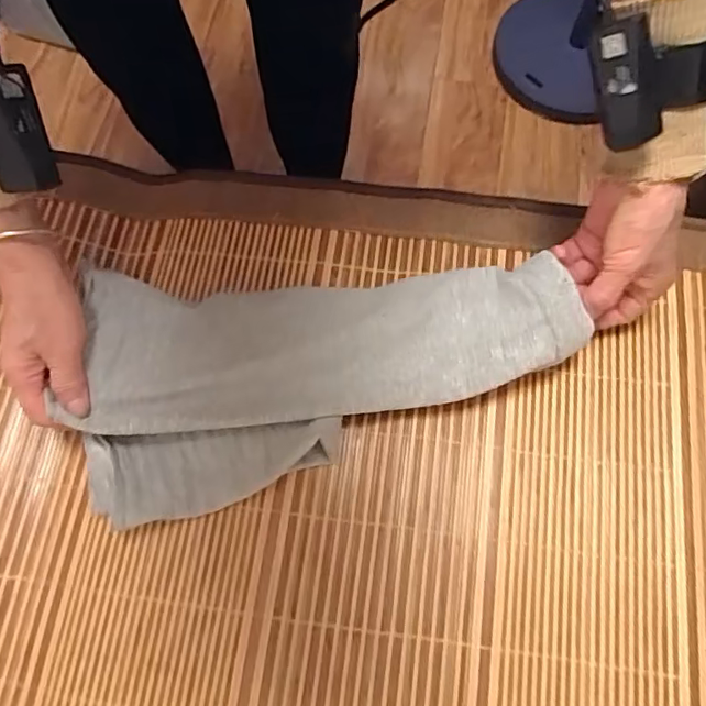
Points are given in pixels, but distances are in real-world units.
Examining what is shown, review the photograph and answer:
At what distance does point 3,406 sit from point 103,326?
12.0cm

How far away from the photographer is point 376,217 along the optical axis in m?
0.552

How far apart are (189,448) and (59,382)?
0.343ft

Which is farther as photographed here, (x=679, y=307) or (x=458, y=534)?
(x=679, y=307)

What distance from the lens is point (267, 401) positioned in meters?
0.462

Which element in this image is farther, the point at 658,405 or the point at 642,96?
the point at 658,405

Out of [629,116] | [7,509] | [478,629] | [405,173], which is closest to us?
[629,116]

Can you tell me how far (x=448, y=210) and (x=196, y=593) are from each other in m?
0.379

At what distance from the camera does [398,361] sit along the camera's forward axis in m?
0.476

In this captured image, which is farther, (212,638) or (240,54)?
(240,54)

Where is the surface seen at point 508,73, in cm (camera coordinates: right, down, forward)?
(29.2, -52.4, 114.9)

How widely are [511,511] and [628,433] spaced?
11.3 cm

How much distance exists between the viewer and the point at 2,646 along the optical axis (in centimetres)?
45.5

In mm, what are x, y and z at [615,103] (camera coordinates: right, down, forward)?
(154, -146, 360)

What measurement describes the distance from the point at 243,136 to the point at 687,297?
94.0 centimetres

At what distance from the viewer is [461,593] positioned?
0.446m

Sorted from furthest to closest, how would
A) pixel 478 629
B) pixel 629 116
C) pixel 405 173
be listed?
pixel 405 173 > pixel 478 629 > pixel 629 116

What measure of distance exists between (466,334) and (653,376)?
0.159 metres

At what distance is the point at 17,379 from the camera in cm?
42.6

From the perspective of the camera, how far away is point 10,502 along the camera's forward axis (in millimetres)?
485

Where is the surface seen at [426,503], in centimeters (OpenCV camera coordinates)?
(5.6, 11.4, 46.6)

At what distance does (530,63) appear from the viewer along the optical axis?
3.682 ft

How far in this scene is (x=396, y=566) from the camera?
17.76 inches
